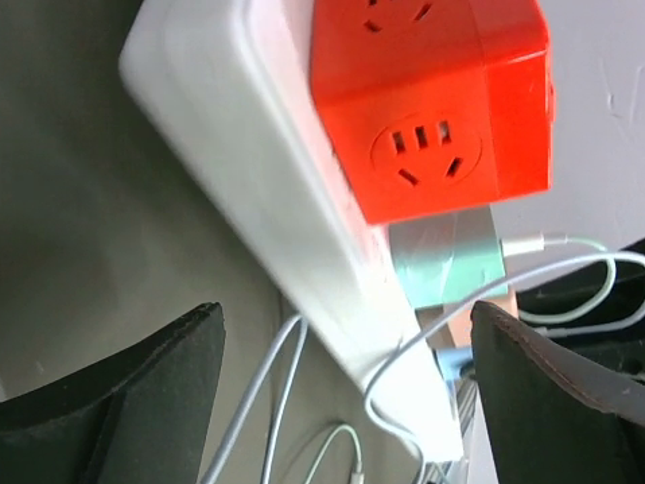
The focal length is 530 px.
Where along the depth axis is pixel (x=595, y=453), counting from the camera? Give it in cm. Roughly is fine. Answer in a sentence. It's 7 cm away.
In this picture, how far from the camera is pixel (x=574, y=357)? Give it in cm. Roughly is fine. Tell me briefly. Roughly 10 cm from the viewpoint.
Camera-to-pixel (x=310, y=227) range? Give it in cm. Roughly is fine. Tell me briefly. Close to 14 cm.
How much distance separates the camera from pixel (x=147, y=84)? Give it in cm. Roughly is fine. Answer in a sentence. It's roughly 11 cm from the lens.
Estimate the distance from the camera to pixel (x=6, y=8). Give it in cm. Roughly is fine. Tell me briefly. About 11 cm from the camera.
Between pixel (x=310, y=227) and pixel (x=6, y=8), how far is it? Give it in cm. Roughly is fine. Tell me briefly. approx 8 cm
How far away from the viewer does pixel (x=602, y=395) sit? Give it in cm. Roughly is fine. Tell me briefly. 8 cm, roughly.
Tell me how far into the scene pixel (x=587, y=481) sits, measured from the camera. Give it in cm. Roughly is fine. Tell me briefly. Maybe 7 cm.
